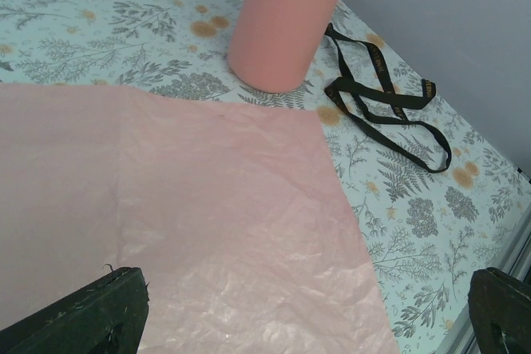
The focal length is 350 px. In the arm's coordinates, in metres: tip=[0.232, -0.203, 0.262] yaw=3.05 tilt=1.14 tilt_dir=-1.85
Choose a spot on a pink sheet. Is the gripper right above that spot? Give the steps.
Pink sheet: at (123, 177)
Where the gripper would land: below the picture
Error right in the picture ≈ -0.106 m
Error up in the picture ≈ 0.175 m
Picture right, in the arm's axes = (cos(yaw), sin(yaw)) = (cos(3.05), sin(3.05)) = (-0.996, 0.091)
Picture up, in the arm's axes = (-sin(yaw), cos(yaw)) = (-0.091, -0.996)
Move = error right · picture right + error up · picture up = -0.106 · (-0.996, 0.091) + 0.175 · (-0.091, -0.996) = (0.090, -0.184) m
Target = tip + move = (0.232, -0.203) + (0.090, -0.184) = (0.322, -0.387) m
Distance to move = √(0.090² + (-0.184)²) = 0.205 m
Lined up (within 0.02 m)? 0.205 ≥ 0.02, so no
